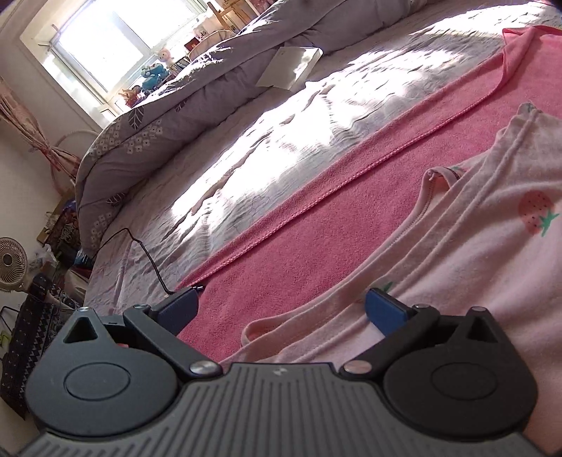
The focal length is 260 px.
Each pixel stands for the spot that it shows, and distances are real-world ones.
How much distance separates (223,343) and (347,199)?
0.531 feet

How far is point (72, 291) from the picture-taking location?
1163 millimetres

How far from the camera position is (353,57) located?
1.615 ft

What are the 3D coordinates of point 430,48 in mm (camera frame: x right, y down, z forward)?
(277, -338, 347)

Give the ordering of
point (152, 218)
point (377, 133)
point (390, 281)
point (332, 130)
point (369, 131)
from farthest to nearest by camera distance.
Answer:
point (152, 218) → point (332, 130) → point (369, 131) → point (377, 133) → point (390, 281)

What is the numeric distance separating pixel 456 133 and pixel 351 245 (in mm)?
153

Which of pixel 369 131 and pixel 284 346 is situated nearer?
pixel 284 346

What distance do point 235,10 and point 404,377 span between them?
2.364 meters

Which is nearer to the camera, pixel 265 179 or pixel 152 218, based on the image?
pixel 265 179

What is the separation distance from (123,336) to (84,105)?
258.1 centimetres

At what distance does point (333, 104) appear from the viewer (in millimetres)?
377

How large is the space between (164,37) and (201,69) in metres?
2.315

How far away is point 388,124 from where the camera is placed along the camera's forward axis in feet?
0.829

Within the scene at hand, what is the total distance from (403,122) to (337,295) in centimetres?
20.3

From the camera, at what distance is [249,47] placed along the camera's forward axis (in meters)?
0.598

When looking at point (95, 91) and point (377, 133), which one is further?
point (95, 91)

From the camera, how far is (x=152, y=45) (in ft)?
6.612

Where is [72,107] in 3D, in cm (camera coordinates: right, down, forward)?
(-178.9, -103.9, 151.5)

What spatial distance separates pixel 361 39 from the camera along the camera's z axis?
565 mm

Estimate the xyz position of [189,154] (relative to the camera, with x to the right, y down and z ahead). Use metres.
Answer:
(-0.246, -0.196, 0.645)

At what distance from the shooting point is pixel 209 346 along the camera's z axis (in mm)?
203

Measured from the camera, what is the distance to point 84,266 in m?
1.309

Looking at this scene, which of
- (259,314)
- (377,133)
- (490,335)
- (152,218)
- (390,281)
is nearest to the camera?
(490,335)
